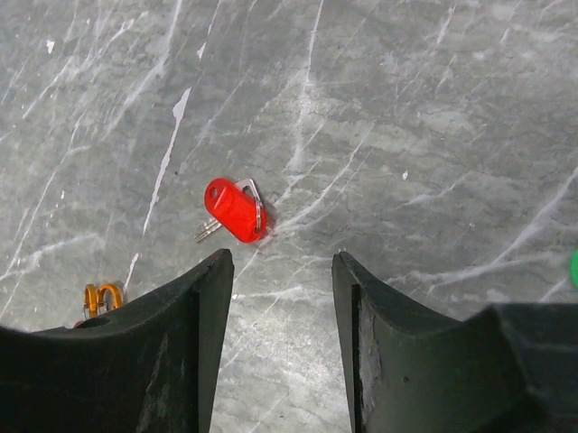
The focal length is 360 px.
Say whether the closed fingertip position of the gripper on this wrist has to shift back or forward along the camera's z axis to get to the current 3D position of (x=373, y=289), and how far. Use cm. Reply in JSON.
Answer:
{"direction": "back", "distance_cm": 5.3}

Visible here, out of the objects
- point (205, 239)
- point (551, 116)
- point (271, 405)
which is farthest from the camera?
point (205, 239)

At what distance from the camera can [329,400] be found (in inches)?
6.60

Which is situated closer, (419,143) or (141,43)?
(419,143)

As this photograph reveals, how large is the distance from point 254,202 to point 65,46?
9.52 inches

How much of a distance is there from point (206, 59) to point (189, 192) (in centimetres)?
8.4

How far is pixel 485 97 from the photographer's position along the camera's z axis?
0.145 m

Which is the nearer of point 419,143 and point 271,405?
point 419,143

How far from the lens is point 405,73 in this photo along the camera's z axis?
16.1cm

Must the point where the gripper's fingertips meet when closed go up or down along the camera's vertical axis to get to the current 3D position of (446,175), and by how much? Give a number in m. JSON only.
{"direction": "up", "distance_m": 0.033}

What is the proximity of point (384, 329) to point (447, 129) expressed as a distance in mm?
115

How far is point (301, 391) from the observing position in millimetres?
175

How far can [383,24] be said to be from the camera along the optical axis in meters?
0.168

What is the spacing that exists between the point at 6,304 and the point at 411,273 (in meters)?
0.348

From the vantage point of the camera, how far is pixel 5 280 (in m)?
0.314

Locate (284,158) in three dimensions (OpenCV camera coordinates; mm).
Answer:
(-6, -29, 188)

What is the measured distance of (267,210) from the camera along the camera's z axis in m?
0.191

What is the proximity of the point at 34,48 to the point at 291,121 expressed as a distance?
11.27 inches

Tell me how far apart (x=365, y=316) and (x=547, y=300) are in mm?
94

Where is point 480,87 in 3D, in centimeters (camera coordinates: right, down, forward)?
(7.7, -5.3, 14.7)

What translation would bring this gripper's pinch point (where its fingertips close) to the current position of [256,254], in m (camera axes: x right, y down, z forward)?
(-0.018, 0.005, 0.043)

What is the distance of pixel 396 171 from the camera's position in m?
0.160

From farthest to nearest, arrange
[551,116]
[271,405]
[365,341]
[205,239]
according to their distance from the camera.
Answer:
1. [205,239]
2. [271,405]
3. [551,116]
4. [365,341]

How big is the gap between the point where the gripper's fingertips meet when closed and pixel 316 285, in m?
0.034

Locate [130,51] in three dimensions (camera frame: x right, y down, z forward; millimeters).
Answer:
(-119, -117, 254)

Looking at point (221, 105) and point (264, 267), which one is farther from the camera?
point (221, 105)

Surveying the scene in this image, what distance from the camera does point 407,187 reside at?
158mm
